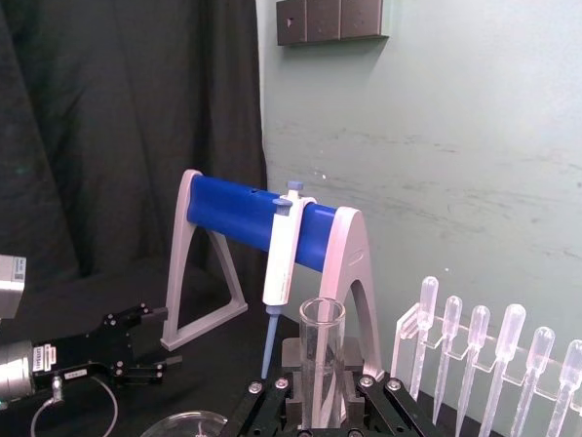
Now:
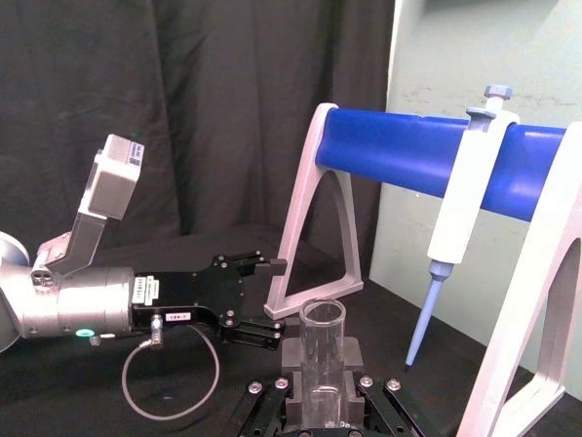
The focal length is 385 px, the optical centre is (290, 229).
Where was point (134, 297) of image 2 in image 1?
[34, 366]
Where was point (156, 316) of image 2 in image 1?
[56, 378]
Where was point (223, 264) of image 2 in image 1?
[112, 322]
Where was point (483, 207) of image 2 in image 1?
[297, 262]
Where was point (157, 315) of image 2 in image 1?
[56, 377]
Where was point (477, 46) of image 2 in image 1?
[325, 92]
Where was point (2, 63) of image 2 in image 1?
out of view
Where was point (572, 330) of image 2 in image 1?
[376, 333]
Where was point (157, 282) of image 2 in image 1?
[54, 348]
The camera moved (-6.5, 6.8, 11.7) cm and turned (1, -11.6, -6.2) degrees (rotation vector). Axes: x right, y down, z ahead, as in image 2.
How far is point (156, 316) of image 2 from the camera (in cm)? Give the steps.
Match in image 1: (56, 378)
Lens distortion: small
Without the rotation = (56, 378) rotated by (-1, 11.6, 6.2) degrees = (138, 351)
Parallax in y = 351 - 316 = 35 px
Pixels from centre = 351 - 229 = 122 px
Depth = (focal length × move down - pixels from centre × move ahead) / parallax = (385 × 6.8 - 122 × 11.7) / 35 = (2618 - 1427.4) / 35 = 1190.6 / 35 = 34.0 cm
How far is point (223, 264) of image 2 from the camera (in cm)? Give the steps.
Match in image 1: (112, 322)
Lens distortion: small
Without the rotation = (112, 322) rotated by (-1, 11.6, 6.2) degrees = (191, 308)
Parallax in y = 308 - 264 = 44 px
Pixels from centre = 308 - 229 = 79 px
Depth = (focal length × move down - pixels from centre × move ahead) / parallax = (385 × 6.8 - 79 × 11.7) / 44 = (2618 - 924.3) / 44 = 1693.7 / 44 = 38.5 cm
